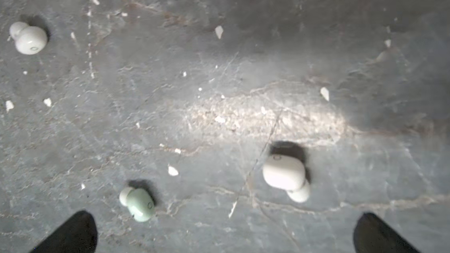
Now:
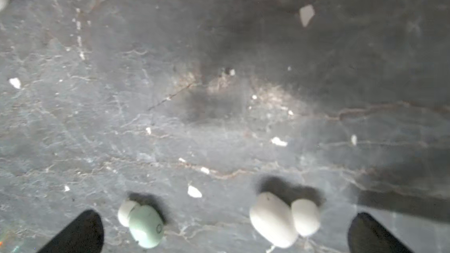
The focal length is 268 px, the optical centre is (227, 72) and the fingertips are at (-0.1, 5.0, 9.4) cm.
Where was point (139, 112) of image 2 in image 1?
[131, 112]
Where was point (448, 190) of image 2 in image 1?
[326, 138]
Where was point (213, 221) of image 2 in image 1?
[188, 195]
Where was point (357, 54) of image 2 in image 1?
[251, 52]
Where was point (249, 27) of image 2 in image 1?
[189, 43]
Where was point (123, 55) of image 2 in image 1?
[118, 71]
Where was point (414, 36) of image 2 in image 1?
[277, 37]
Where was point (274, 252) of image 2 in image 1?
[234, 215]
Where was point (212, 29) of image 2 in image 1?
[169, 47]
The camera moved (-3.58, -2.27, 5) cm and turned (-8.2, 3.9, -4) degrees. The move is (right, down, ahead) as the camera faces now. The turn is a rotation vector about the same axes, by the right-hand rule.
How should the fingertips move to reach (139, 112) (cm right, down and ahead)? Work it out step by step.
Match in image 1: (131, 112)
Lens distortion: small
With the camera's turn undone = (131, 112) rotated by (8.2, -3.9, 4) degrees = (110, 66)
Disparity in y = 66 - 112 = -46 px
Pixels from centre = 66 - 72 = -6 px
Depth = (focal length * move down - pixels from centre * move ahead) / disparity = (268 * (-2.27) - (-6) * 5) / (-46) = (-608.36 - (-30)) / (-46) = -578.36 / (-46) = 12.6 cm
Right of the camera = (x - centre x) * depth / focal length = (139 - 227) * 12.6 / 268 = -4.1 cm
Down from the camera = (y - centre y) * depth / focal length = (112 - 72) * 12.6 / 268 = 1.9 cm
From the fingertips = (right, down, depth) - fingertips = (-4.1, 1.9, 12.6) - (-0.1, 5.0, 9.4) = (-4.0, -3.1, 3.2) cm
Between the fingers? no
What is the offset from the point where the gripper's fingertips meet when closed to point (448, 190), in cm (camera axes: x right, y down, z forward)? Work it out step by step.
Match in image 1: (326, 138)
Lens distortion: small
With the camera's turn undone = (326, 138) rotated by (8.2, -3.9, 4) degrees = (300, 103)
Disparity in x = 300 - 448 = -148 px
Pixels from centre = 300 - 227 = 73 px
Depth = (focal length * move right - pixels from centre * move ahead) / disparity = (268 * (-3.58) - 73 * 5) / (-148) = (-959.44 - 365) / (-148) = -1324.44 / (-148) = 8.9 cm
Right of the camera ≈ 7.4 cm
Down from the camera ≈ 3.7 cm
From the fingertips = (right, down, depth) - fingertips = (7.4, 3.7, 8.9) - (-0.1, 5.0, 9.4) = (7.5, -1.3, -0.5) cm
Between the fingers? no
